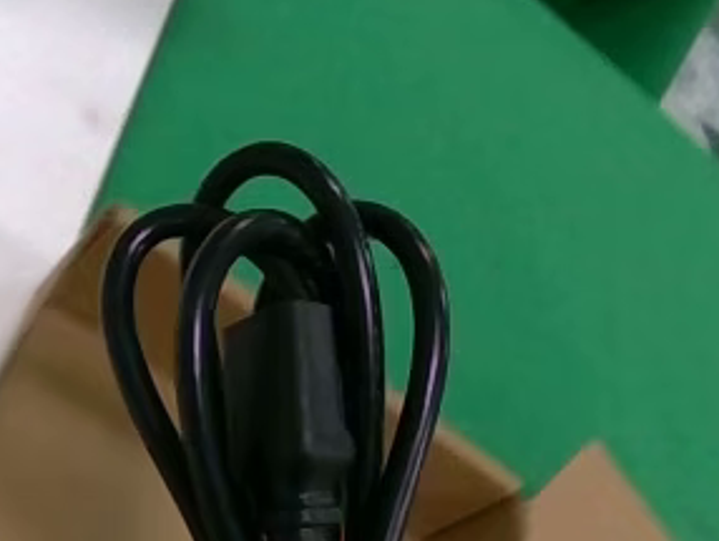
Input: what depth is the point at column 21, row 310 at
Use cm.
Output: 31 cm
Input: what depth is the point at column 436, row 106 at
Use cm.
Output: 55 cm
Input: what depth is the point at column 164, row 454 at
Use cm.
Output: 14 cm
